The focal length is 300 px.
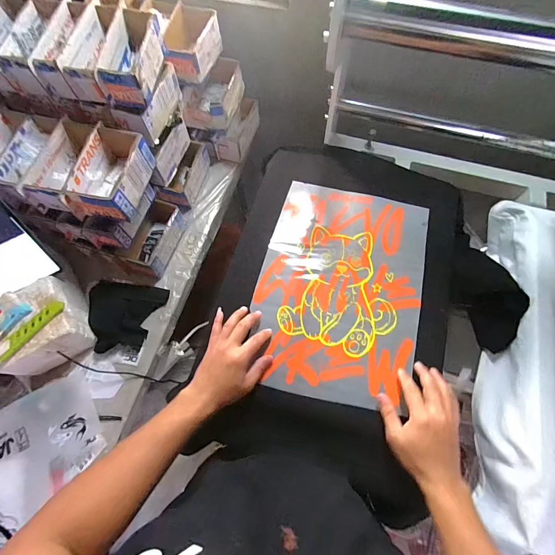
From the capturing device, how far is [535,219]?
1.968 ft

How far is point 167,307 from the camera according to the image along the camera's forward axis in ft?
2.222

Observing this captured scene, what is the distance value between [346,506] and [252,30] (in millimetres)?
979

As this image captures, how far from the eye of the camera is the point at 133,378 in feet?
2.066

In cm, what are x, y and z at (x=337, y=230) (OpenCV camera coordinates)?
(12.0, -9.3, 59.2)

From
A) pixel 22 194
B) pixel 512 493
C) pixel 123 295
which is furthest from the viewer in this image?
pixel 123 295

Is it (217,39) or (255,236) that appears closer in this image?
(255,236)

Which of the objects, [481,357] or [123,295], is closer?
[481,357]

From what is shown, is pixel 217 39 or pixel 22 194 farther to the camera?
pixel 217 39

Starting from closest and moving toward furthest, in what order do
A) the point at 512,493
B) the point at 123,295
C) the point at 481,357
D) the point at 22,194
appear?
the point at 512,493
the point at 22,194
the point at 481,357
the point at 123,295

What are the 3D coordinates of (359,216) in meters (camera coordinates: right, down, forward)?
(0.166, -0.123, 0.600)

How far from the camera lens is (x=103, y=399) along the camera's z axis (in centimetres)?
59.8

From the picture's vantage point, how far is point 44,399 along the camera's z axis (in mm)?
567

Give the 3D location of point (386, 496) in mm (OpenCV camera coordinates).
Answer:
(169, 338, 463)

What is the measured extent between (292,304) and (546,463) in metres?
0.450

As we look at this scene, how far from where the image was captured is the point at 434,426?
15.83 inches

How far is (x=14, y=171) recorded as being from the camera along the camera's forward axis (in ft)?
1.817

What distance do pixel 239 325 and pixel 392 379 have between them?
26.4cm

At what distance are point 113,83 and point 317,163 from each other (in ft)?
1.361

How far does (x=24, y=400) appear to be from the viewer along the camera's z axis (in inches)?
22.61

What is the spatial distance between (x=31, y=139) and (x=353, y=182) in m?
0.652

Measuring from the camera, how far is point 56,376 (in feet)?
2.006

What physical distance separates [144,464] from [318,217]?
49.0 cm
